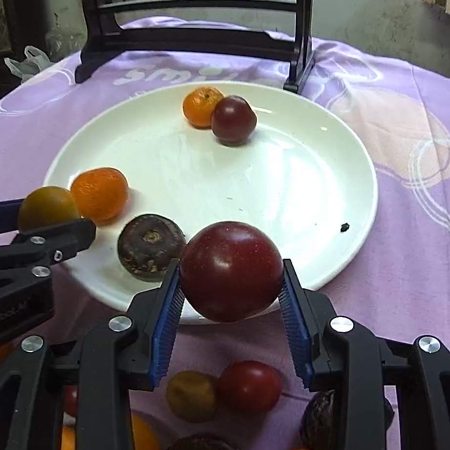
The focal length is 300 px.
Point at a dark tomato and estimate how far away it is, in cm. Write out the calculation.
Pixel: (231, 272)
Endpoints: (183, 291), (277, 249)
Span in pixels = sqrt((277 - 183)**2 + (291 - 249)**2) = 103 px
Actual span ~ 3.4 cm
Depth = focal length * actual span / span in pixels = 300 * 3.4 / 103 = 9.9 cm
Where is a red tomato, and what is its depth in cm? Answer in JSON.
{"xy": [248, 387], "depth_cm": 11.9}
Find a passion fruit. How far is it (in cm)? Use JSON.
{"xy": [150, 241], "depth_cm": 17.1}
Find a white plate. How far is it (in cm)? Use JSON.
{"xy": [302, 177], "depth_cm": 23.9}
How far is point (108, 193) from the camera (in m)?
0.194
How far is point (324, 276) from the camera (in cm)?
14.5
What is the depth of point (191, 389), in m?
0.119
